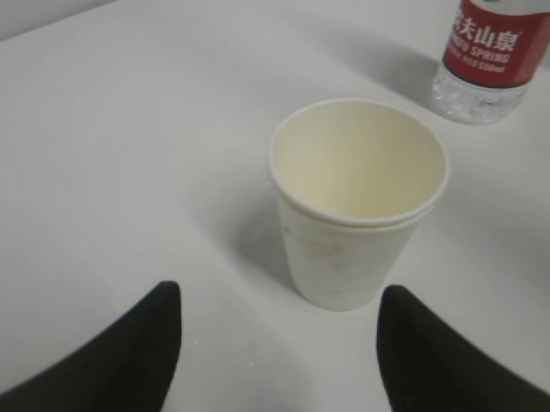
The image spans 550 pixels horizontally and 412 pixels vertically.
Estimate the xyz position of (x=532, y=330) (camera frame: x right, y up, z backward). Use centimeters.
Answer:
(12.5, -6.7, -21.0)

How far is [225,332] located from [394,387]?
11.1cm

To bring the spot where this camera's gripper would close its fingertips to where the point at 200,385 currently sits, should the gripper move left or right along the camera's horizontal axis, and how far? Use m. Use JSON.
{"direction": "left", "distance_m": 0.035}

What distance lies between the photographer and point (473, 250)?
24.1cm

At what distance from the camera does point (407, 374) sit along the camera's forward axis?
9.7cm

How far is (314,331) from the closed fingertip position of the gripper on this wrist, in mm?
91

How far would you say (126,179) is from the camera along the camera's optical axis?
262 mm

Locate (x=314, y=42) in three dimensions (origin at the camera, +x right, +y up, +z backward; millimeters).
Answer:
(35, 143, -400)

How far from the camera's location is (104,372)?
0.245ft

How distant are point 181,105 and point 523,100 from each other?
0.275 m

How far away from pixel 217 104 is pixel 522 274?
0.228 m

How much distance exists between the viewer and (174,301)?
0.110m

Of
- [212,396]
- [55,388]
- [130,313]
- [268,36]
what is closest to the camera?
[55,388]

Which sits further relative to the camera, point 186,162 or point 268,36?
point 268,36

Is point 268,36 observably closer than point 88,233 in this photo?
No

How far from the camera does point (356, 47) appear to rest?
398 mm

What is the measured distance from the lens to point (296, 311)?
210 mm

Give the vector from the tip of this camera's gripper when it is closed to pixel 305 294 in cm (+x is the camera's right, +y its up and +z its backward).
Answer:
(1.2, -1.8, -9.1)

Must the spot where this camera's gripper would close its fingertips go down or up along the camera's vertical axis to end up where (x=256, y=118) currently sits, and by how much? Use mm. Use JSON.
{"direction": "up", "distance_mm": 88}

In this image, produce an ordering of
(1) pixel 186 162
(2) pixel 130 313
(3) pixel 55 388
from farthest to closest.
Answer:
(1) pixel 186 162
(2) pixel 130 313
(3) pixel 55 388

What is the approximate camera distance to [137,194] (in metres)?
0.255

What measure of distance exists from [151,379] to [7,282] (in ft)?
0.510

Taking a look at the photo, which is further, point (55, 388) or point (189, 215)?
point (189, 215)

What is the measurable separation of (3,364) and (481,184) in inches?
11.00

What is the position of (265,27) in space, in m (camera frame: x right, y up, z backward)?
(-0.012, 0.162, -0.411)

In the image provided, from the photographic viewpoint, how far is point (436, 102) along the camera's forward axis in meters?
0.332

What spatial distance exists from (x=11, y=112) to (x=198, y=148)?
136mm
